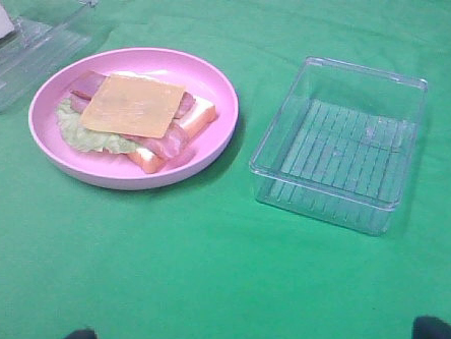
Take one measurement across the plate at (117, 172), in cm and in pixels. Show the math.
Physical size ≈ 19.9 cm
Opposite edges: (28, 119), (237, 119)
Apparent size = 237 − 28 = 209 px
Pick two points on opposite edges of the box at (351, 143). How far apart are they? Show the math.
Physical size ≈ 14.2 cm
Opposite edges: (272, 121), (410, 161)
Apparent size = √((410 − 272)² + (161 − 121)²) = 144 px
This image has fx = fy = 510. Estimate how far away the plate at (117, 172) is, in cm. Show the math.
Depth = focal length × physical size / apparent size = 510 × 19.9 / 209 = 48.6 cm
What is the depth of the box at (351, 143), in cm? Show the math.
Depth = focal length × physical size / apparent size = 510 × 14.2 / 144 = 50.3 cm
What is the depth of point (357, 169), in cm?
50.6
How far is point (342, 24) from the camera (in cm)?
68.1
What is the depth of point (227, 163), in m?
0.506
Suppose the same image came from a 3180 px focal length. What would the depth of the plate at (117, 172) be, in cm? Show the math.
Depth = focal length × physical size / apparent size = 3180 × 19.9 / 209 = 302.8 cm
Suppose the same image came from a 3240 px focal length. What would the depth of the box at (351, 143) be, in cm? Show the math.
Depth = focal length × physical size / apparent size = 3240 × 14.2 / 144 = 319.5 cm
